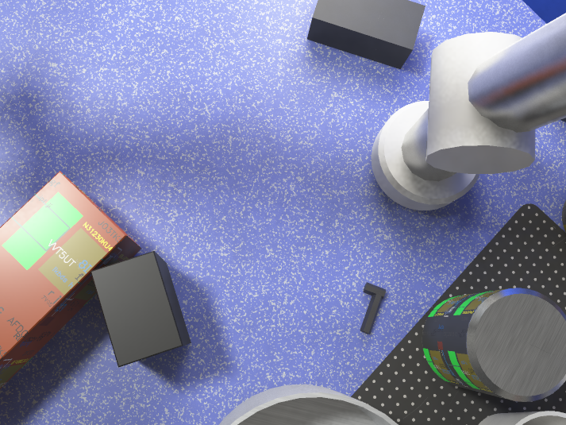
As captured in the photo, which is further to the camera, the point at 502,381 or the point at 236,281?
the point at 236,281

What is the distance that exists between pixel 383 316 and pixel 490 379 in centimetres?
12.7

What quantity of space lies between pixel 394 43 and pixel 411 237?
0.161m

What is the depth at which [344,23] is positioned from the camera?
52.9cm

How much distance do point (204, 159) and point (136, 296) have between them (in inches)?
5.97

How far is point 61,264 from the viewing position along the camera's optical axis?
1.455ft

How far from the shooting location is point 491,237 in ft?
1.797

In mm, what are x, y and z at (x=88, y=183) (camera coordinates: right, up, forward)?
(-161, 24, 530)

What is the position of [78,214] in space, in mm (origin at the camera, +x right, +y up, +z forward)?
(-144, -1, 450)

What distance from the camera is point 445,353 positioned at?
18.30 inches

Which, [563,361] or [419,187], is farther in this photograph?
[419,187]

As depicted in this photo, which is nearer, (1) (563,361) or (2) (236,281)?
(1) (563,361)

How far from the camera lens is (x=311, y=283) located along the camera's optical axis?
1.736ft

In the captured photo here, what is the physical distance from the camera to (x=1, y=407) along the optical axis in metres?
0.494

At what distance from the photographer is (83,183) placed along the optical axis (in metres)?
0.530

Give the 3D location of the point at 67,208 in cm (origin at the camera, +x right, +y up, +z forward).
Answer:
(-15.2, 0.3, 45.1)

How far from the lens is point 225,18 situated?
565mm

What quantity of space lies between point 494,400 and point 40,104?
44.9cm

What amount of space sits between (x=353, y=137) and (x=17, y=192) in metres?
0.285

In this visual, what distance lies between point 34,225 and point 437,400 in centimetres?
33.8

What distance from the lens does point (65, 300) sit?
17.71 inches
